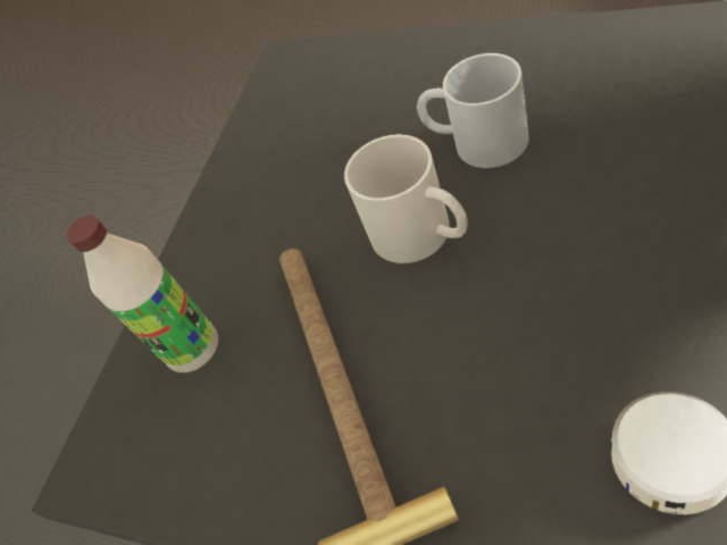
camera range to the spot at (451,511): 21 inches
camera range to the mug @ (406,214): 26 inches
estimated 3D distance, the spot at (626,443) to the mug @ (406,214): 11 inches
